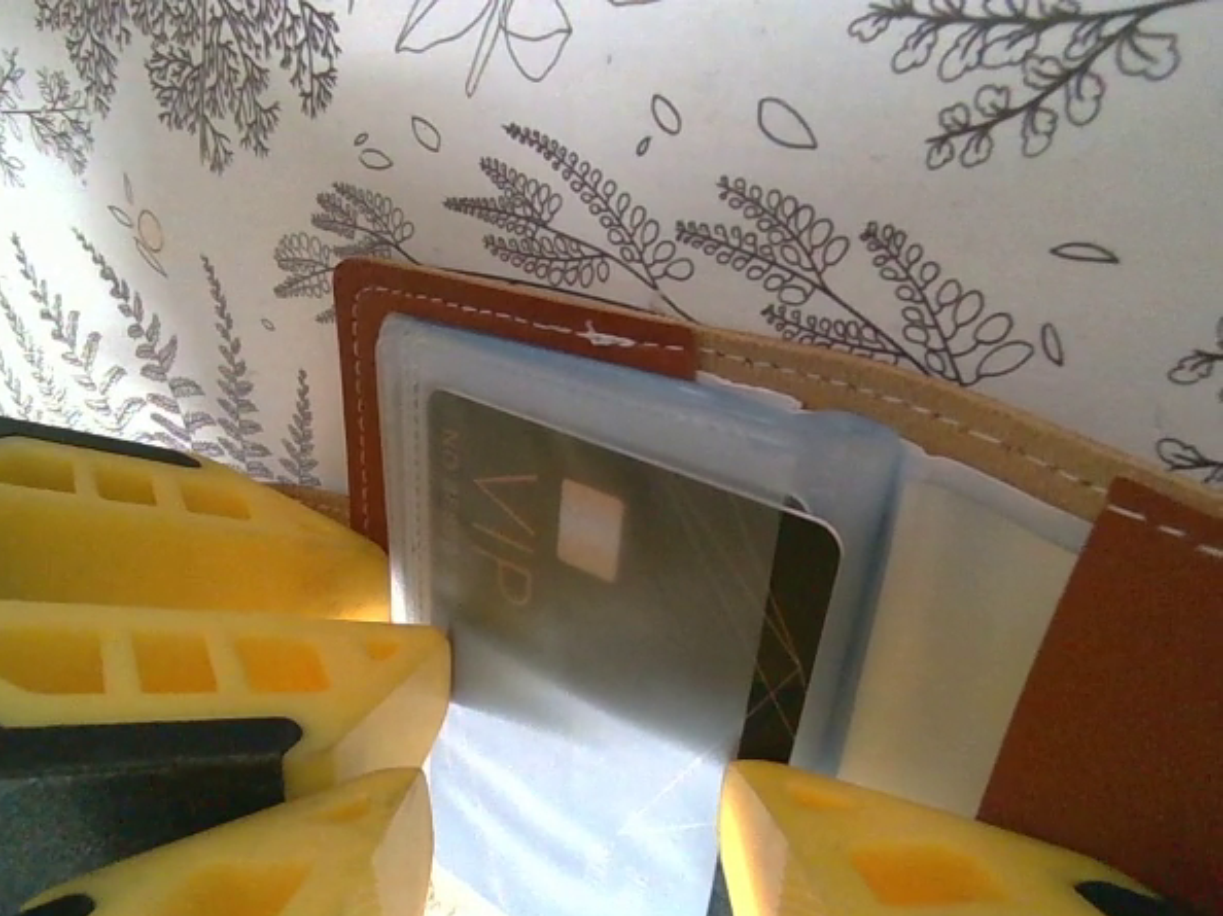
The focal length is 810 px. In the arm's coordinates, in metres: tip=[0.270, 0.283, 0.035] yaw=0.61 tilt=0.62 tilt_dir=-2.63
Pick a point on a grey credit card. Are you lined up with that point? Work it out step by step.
Grey credit card: at (585, 597)
Spot straight below the gripper: (633, 744)
Gap right in the picture ≈ -0.007 m
Gap up in the picture ≈ 0.018 m
Picture right, in the arm's axes = (cos(yaw), sin(yaw)) = (cos(0.61), sin(0.61)) = (0.820, 0.573)
Picture up, in the arm's axes = (-sin(yaw), cos(yaw)) = (-0.573, 0.820)
Move = gap right · picture right + gap up · picture up = -0.007 · (0.820, 0.573) + 0.018 · (-0.573, 0.820) = (-0.016, 0.011) m
New position = tip + move = (0.270, 0.283) + (-0.016, 0.011) = (0.254, 0.294) m
Distance to move = √((-0.016)² + 0.011²) = 0.019 m
Lined up (within 0.02 m)? 0.019 < 0.02, so yes
